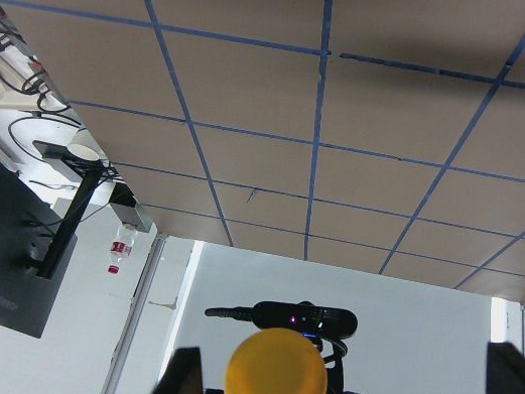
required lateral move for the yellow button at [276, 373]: left
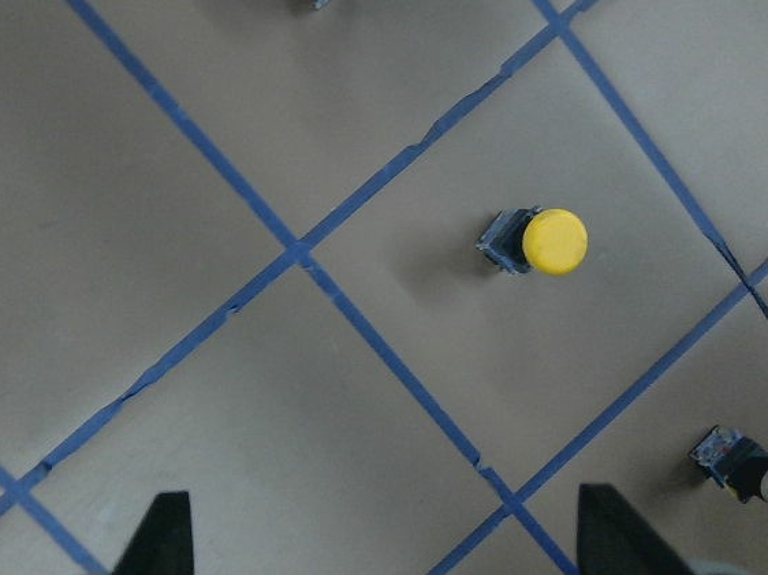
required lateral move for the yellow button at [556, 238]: right
